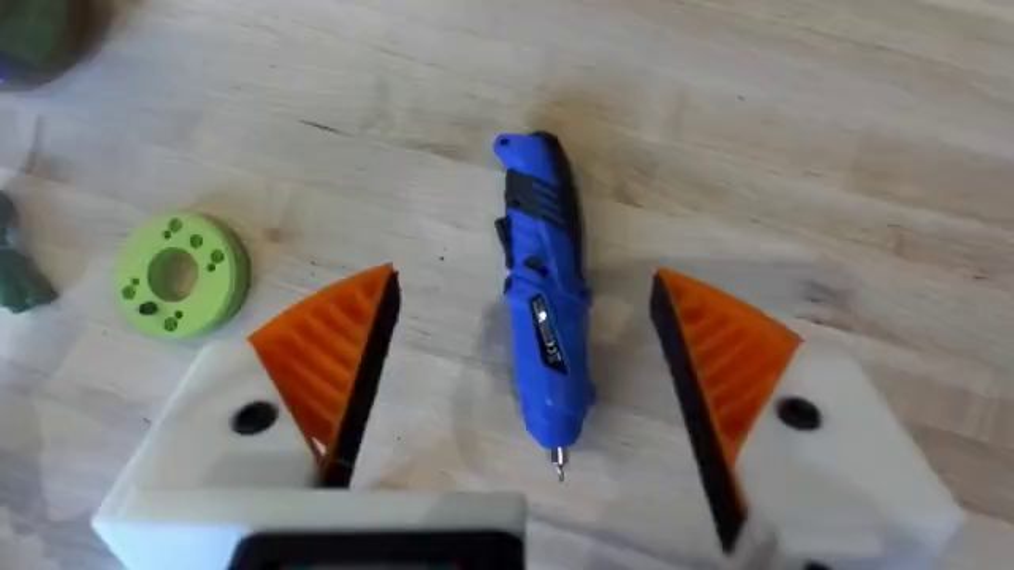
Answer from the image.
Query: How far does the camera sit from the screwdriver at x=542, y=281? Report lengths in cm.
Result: ~36.2 centimetres
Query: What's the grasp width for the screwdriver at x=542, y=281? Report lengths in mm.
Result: ~51 millimetres
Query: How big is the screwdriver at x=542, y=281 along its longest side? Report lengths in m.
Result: ~0.201 metres
